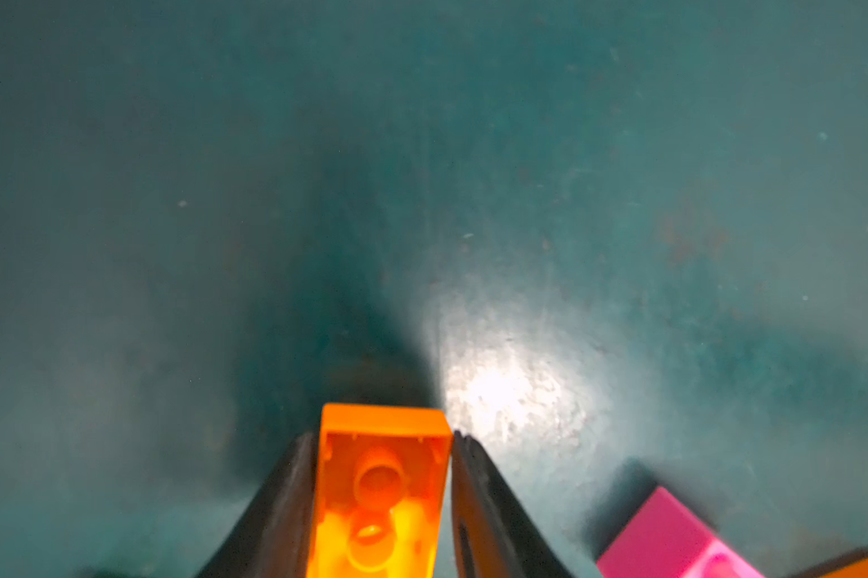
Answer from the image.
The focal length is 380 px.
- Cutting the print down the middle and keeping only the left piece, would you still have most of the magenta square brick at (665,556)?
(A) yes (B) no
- B
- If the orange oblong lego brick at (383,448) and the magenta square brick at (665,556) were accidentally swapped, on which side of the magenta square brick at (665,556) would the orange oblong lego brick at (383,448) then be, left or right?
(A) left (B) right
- B
